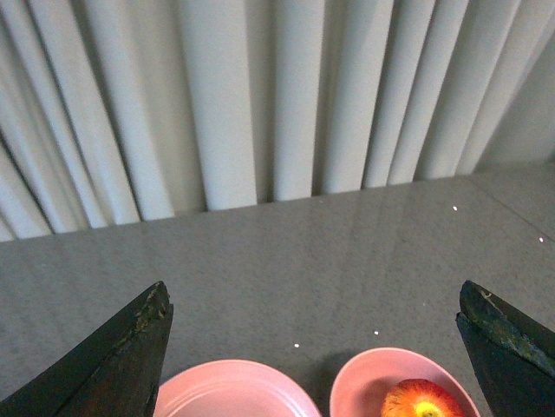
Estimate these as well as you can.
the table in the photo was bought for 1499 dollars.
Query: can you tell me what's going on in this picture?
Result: a dark grey tabletop is seen between two black gripper fingers, with pale curtains hanging behind it. two pink dishes sit near the bottom edge, and the one on the right has a red and yellow apple in it.
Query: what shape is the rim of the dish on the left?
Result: round
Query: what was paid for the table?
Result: the table cost 1499 dollars.
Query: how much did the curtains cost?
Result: can't tell from the photo
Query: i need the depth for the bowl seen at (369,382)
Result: The estimated depth of the bowl seen at (369,382) from the camera is 353 mm.
